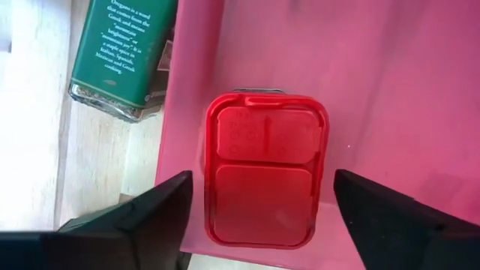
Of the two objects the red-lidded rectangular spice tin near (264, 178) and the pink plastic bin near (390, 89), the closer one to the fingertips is the red-lidded rectangular spice tin.
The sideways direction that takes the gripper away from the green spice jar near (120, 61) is right.
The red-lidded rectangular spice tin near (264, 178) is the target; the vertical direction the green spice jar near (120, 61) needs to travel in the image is down.
